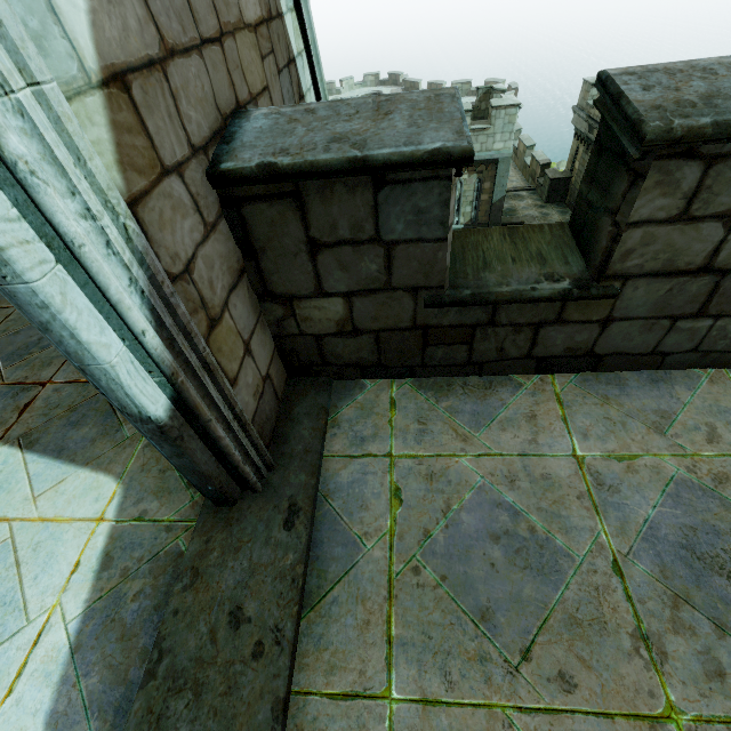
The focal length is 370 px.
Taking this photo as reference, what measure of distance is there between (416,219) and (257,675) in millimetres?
2358

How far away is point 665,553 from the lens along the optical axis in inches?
75.0

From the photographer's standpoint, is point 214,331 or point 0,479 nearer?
point 214,331

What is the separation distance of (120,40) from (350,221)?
110 cm

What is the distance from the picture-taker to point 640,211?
1.87 m

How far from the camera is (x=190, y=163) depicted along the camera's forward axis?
1656mm

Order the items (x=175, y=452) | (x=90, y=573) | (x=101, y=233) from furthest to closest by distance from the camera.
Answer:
1. (x=90, y=573)
2. (x=175, y=452)
3. (x=101, y=233)

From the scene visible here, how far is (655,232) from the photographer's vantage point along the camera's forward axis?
194cm

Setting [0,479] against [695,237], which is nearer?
[695,237]

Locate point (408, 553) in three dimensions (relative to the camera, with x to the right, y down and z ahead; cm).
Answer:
(24, 104, 203)

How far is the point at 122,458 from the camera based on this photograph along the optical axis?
265 cm

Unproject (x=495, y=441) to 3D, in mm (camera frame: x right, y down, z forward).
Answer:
(867, 508, 2443)

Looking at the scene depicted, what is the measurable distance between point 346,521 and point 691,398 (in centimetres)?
249

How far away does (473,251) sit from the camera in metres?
2.47

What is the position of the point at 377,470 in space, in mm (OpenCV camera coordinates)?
(78, 682, 2387)

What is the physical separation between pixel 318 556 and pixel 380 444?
792 mm

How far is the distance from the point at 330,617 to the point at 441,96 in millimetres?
2786

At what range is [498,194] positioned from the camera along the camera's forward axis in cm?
1919

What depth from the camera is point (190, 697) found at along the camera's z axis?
1660 millimetres

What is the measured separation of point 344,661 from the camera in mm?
1734

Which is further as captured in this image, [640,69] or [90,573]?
[90,573]

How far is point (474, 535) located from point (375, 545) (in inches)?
22.2

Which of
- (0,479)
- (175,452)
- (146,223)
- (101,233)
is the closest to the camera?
(101,233)
